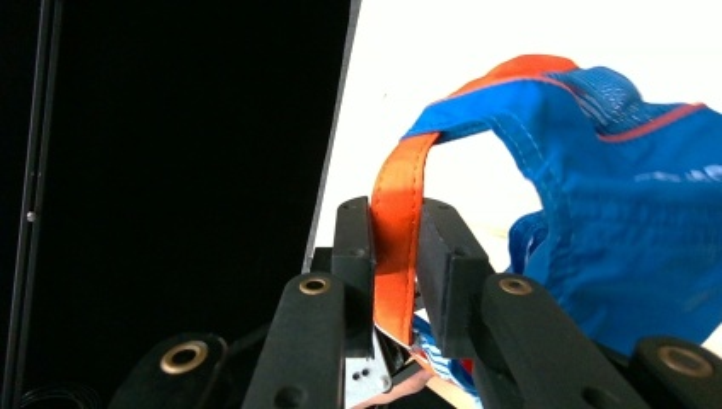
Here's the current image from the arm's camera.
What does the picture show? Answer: A black gripper is holding the orange-trimmed strap of a blue fabric item, possibly a bag, over a white surface with a dark area to the left.
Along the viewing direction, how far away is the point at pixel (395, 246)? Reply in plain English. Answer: 10.5 cm, roughly.
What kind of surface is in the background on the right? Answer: A plain white surface.
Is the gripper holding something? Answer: Yes, it is.
